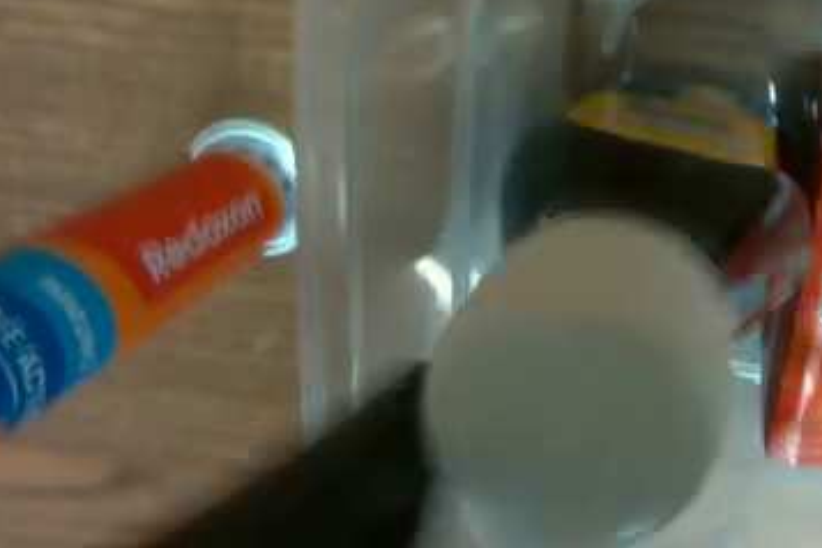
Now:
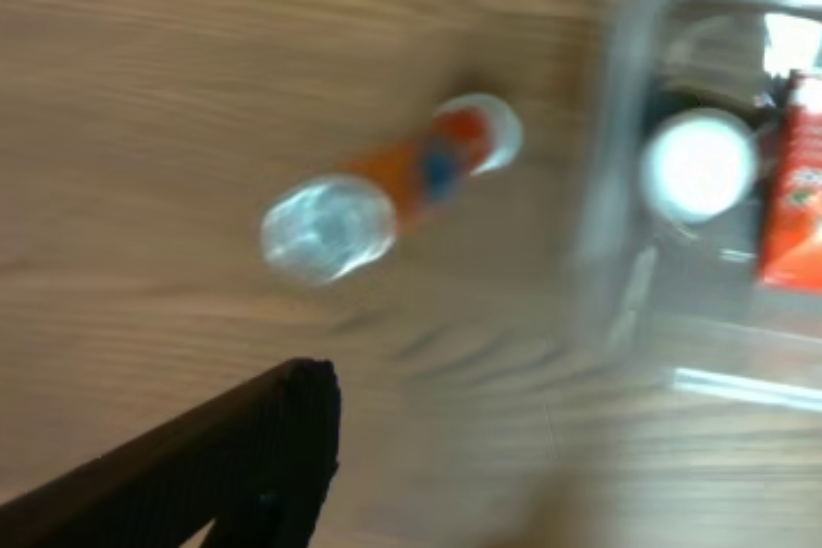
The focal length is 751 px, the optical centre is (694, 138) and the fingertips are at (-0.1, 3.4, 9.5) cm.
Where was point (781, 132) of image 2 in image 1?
[808, 191]
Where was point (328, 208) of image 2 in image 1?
out of view
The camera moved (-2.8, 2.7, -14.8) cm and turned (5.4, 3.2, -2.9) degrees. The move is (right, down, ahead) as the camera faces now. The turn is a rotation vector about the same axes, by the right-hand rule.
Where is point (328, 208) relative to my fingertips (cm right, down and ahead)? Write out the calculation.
Same point in image 1: out of view, so can't triangulate
Estimated depth ≈ 20.2 cm
Right of the camera = (x - centre x) × depth / focal length = (328 - 694) × 20.2 / 751 = -9.8 cm
Down from the camera = (y - centre y) × depth / focal length = (208 - 138) × 20.2 / 751 = 1.9 cm
From the fingertips = (right, down, depth) - fingertips = (-9.8, 1.9, 20.2) - (-0.1, 3.4, 9.5) = (-9.7, -1.5, 10.7) cm
Is that point where the fingertips would close? no
